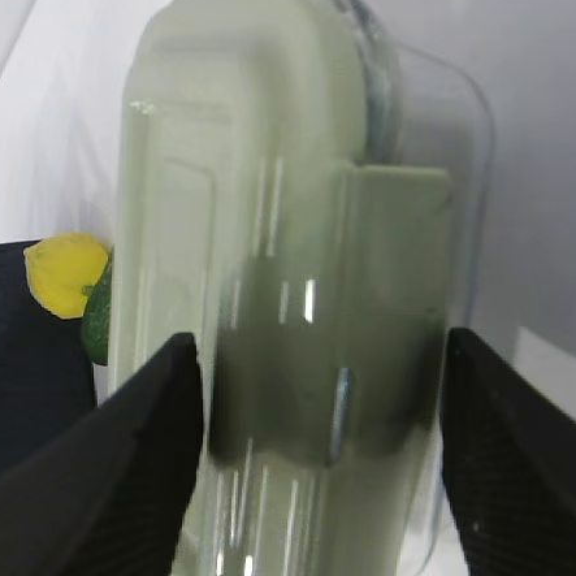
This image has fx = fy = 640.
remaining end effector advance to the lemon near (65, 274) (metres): 0.226
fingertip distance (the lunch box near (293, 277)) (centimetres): 2.7
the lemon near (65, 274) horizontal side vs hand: left
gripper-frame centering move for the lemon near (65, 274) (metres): left by 0.138, down by 0.094
